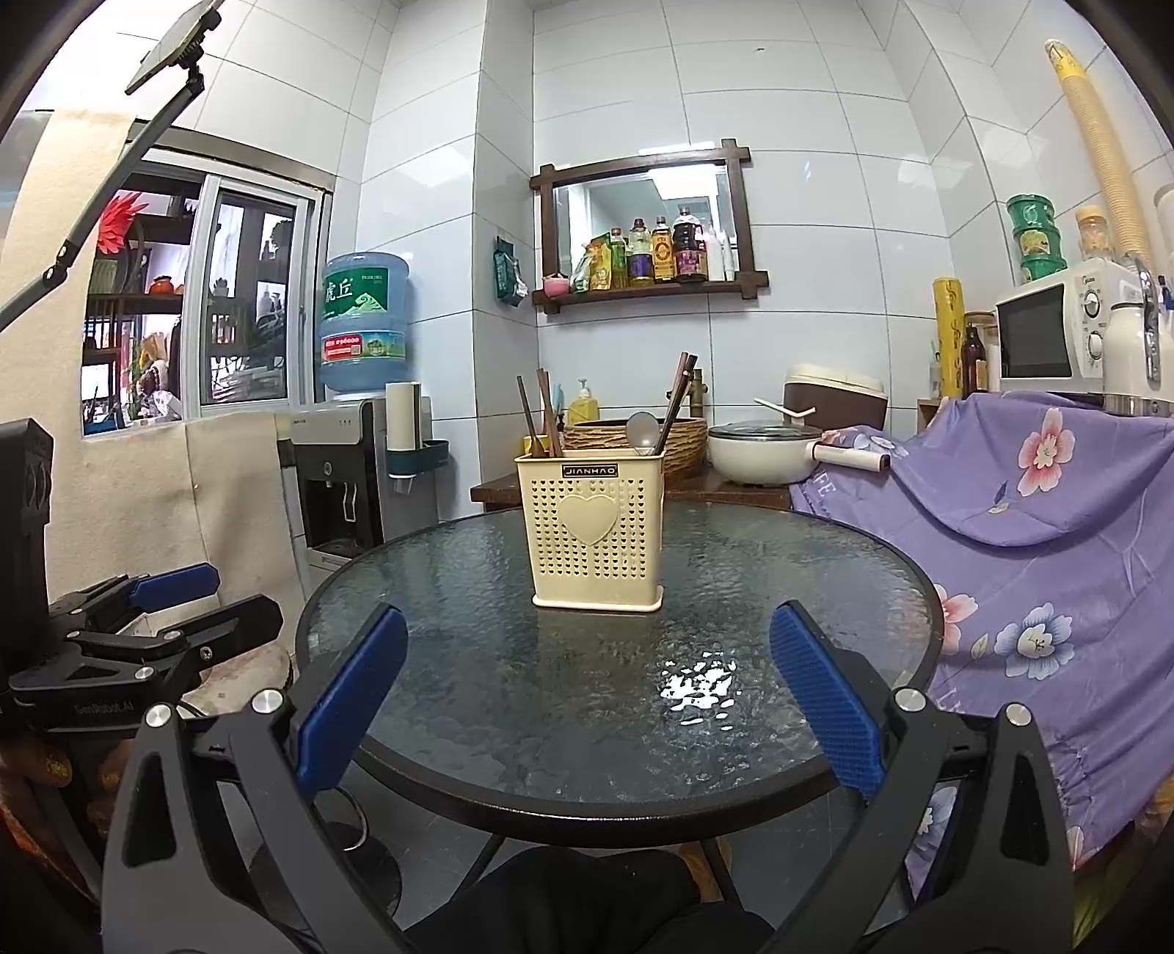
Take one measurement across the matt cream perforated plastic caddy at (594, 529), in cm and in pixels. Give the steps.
Actual size: about 13.2 cm
Edges: (526, 529), (660, 530)
Size in pixels = sqrt((660 - 526)^2 + (530 - 529)^2) = 134 px
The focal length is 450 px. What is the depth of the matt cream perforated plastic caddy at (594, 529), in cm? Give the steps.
Depth = focal length * actual size / size in pixels = 450 * 13.2 / 134 = 44.3 cm
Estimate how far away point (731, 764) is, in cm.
21.9
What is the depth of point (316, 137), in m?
0.99
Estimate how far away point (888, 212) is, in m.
1.06
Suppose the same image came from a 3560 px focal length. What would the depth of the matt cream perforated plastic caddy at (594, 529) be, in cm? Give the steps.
Depth = focal length * actual size / size in pixels = 3560 * 13.2 / 134 = 350.7 cm
